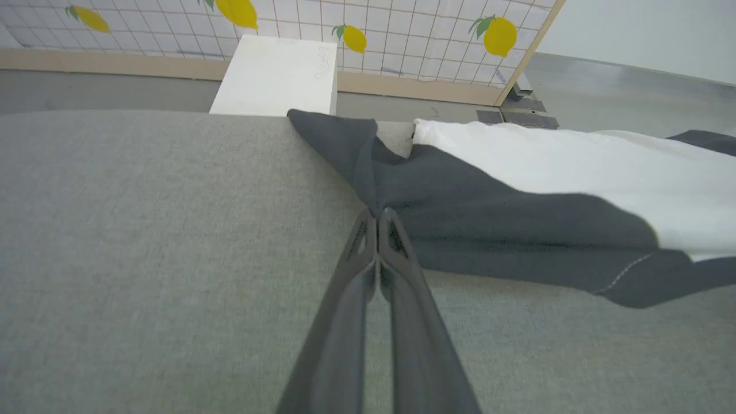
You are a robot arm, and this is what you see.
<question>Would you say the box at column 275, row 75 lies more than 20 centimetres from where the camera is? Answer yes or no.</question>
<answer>yes</answer>
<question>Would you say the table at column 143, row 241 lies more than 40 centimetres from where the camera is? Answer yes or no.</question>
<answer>no</answer>
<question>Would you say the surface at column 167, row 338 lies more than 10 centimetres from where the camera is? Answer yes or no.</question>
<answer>yes</answer>
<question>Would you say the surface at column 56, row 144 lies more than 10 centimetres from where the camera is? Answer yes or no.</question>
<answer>yes</answer>
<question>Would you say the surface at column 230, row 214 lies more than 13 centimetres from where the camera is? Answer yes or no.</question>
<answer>yes</answer>
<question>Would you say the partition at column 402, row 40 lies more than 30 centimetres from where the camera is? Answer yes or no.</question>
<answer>yes</answer>
